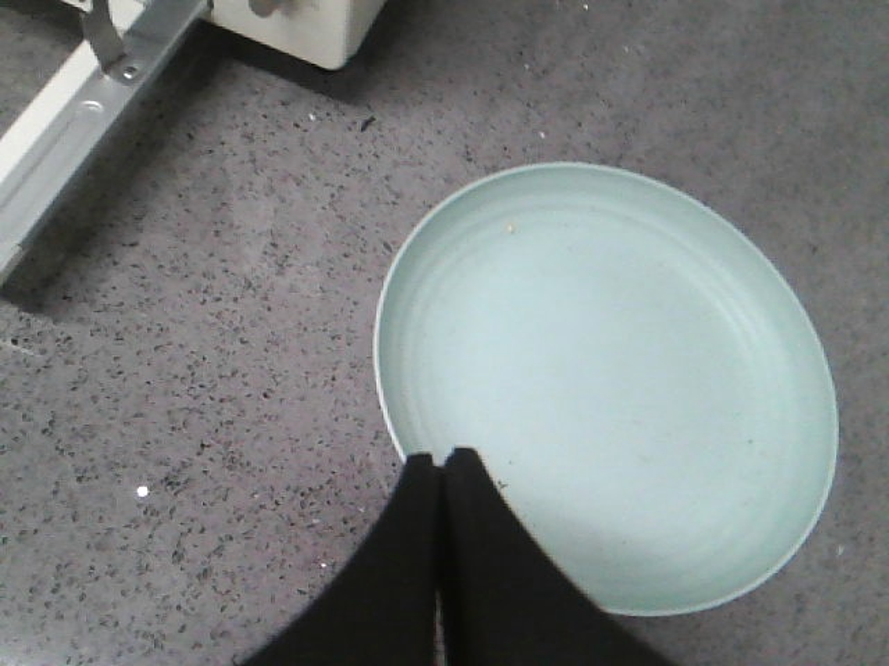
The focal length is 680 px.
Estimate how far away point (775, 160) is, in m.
0.387
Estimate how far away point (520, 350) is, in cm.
29.8
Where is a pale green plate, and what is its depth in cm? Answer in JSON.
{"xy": [581, 326], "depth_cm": 30.9}
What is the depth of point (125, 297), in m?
0.278
